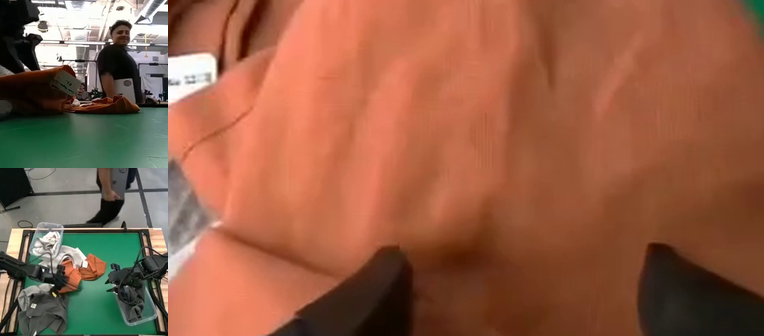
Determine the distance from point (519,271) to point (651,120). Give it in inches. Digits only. 1.6
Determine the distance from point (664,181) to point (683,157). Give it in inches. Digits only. 0.2
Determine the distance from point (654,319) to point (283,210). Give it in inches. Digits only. 3.4
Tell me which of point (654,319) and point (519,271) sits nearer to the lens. point (654,319)
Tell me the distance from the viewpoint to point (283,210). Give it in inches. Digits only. 5.2
